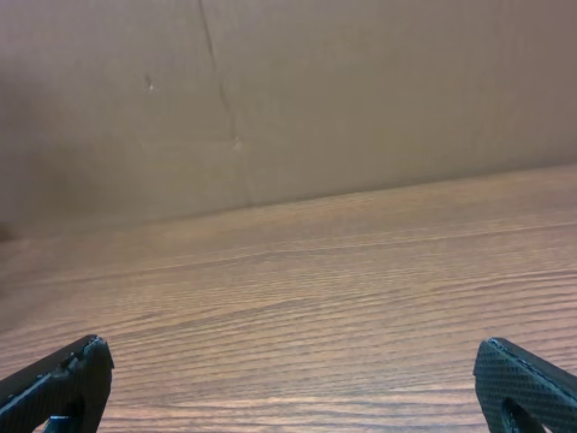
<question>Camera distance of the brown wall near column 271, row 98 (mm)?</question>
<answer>565 mm.</answer>
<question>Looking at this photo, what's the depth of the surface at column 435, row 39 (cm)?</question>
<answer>51.7 cm.</answer>
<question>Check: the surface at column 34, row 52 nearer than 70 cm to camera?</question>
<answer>Yes.</answer>
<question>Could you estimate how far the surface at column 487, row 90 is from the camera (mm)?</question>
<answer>549 mm.</answer>
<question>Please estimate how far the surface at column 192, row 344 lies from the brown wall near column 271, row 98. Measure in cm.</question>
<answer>35.6 cm.</answer>
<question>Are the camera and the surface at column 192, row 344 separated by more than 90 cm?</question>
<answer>No.</answer>
